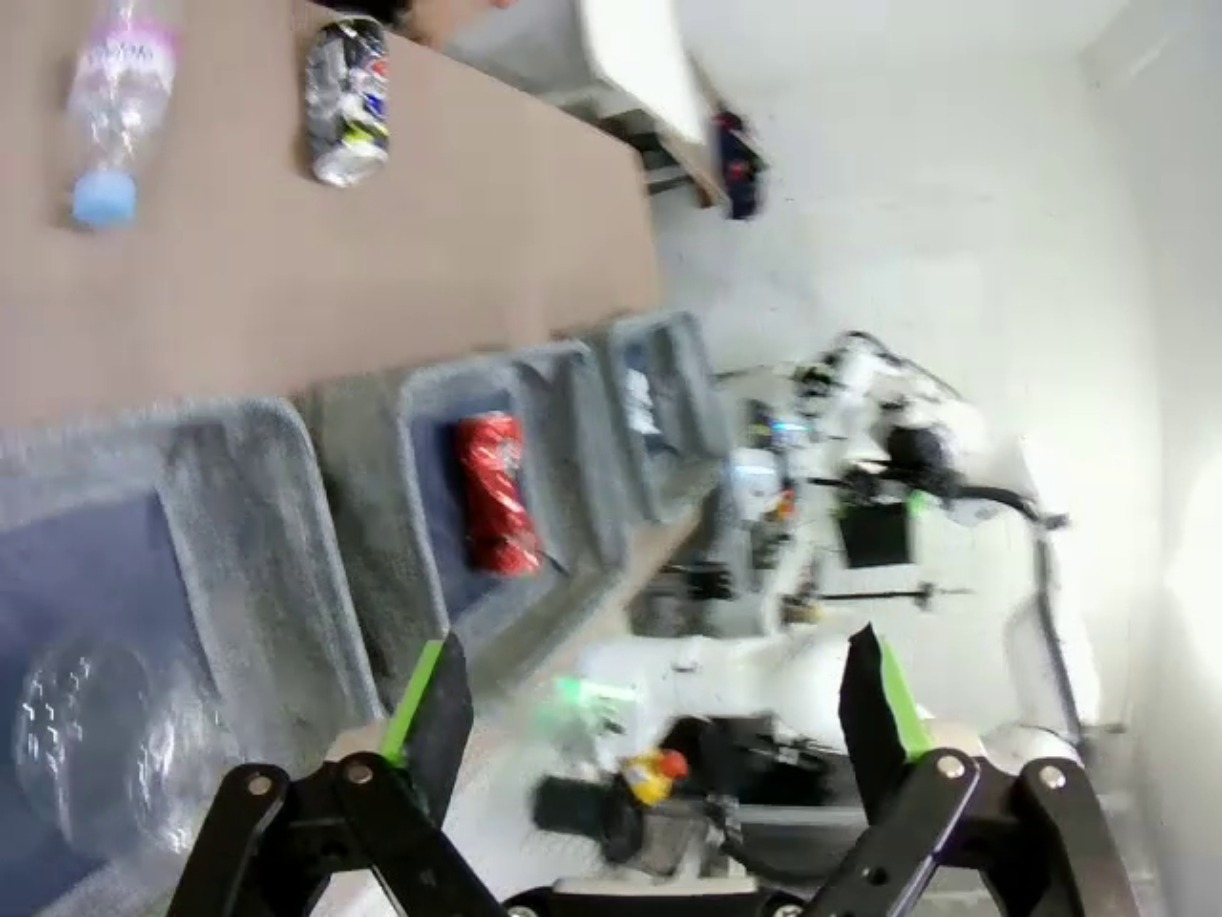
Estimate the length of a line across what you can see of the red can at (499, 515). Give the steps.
Physical span ~ 12.4 cm
Edge pixels: (483, 415), (509, 576)
Span in the image = sqrt((509 - 483)**2 + (576 - 415)**2) = 163 px
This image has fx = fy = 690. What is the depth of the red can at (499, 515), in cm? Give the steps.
Depth = focal length * physical span / span in the image = 690 * 12.4 / 163 = 52.5 cm
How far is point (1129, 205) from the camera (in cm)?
259.1
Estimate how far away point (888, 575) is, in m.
3.39
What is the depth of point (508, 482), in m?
0.53
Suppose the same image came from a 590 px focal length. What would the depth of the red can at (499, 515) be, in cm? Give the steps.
Depth = focal length * physical span / span in the image = 590 * 12.4 / 163 = 44.9 cm
